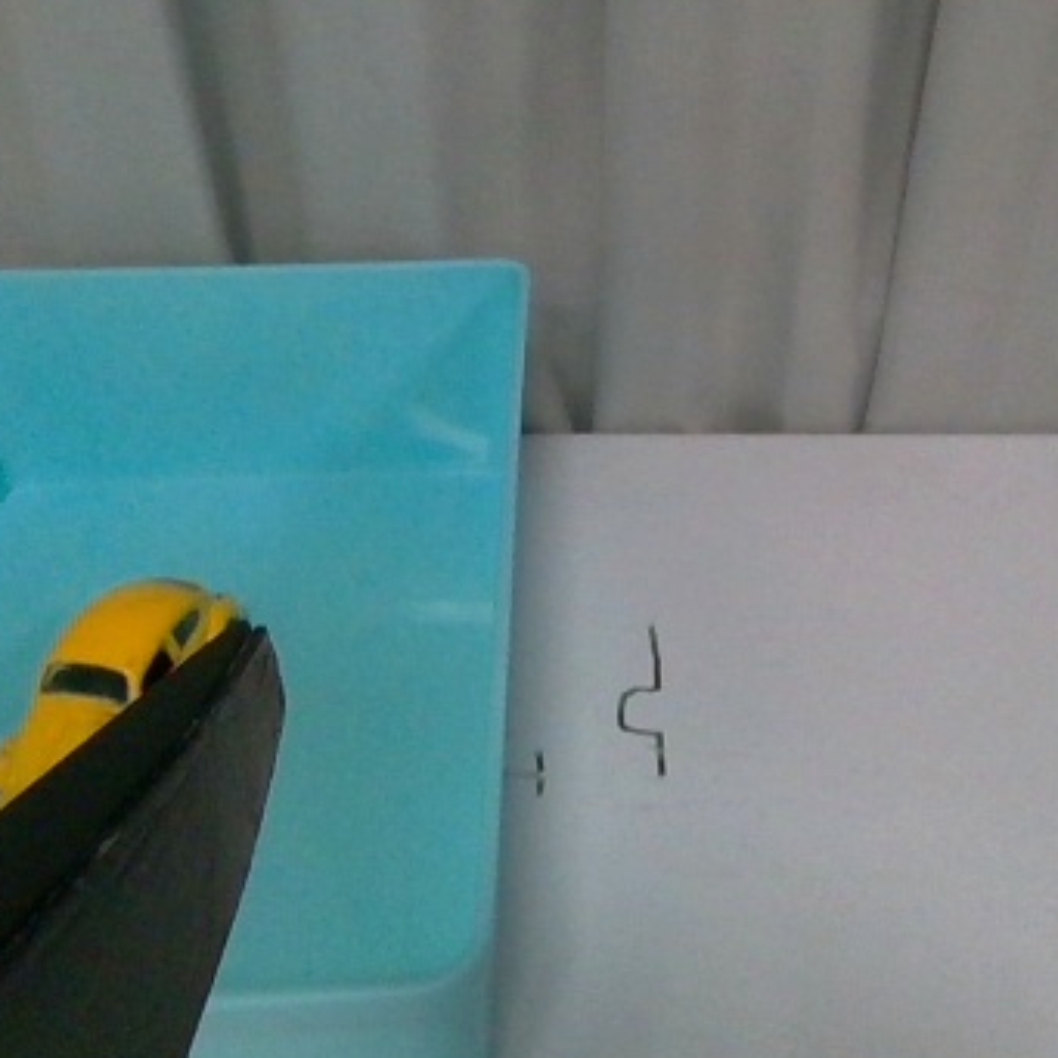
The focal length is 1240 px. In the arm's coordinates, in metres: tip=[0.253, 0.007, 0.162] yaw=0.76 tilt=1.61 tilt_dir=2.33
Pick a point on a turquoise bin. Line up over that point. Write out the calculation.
Turquoise bin: at (448, 631)
Going straight down, the gripper lands: below the image
Offset right in the image ≈ -0.077 m
Offset up in the image ≈ 0.285 m
Image right, in the arm's axes = (cos(yaw), sin(yaw)) = (cos(0.76), sin(0.76)) = (0.725, 0.689)
Image up, in the arm's axes = (-sin(yaw), cos(yaw)) = (-0.689, 0.725)
Move = offset right · image right + offset up · image up = -0.077 · (0.725, 0.689) + 0.285 · (-0.689, 0.725) = (-0.252, 0.154) m
New position = tip + move = (0.253, 0.007) + (-0.252, 0.154) = (0.001, 0.161) m
Length of the move = √((-0.252)² + 0.154²) = 0.295 m
Already lined up (within 0.02 m)? 0.295 ≥ 0.02, so no
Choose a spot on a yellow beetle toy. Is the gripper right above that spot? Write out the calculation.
Yellow beetle toy: at (103, 677)
Going straight down, the gripper lands: below the image
Offset right in the image ≈ -0.173 m
Offset up in the image ≈ 0.218 m
Image right, in the arm's axes = (cos(yaw), sin(yaw)) = (cos(0.76), sin(0.76)) = (0.725, 0.689)
Image up, in the arm's axes = (-sin(yaw), cos(yaw)) = (-0.689, 0.725)
Move = offset right · image right + offset up · image up = -0.173 · (0.725, 0.689) + 0.218 · (-0.689, 0.725) = (-0.276, 0.039) m
New position = tip + move = (0.253, 0.007) + (-0.276, 0.039) = (-0.023, 0.046) m
Length of the move = √((-0.276)² + 0.039²) = 0.279 m
Lined up (within 0.02 m)? 0.279 ≥ 0.02, so no
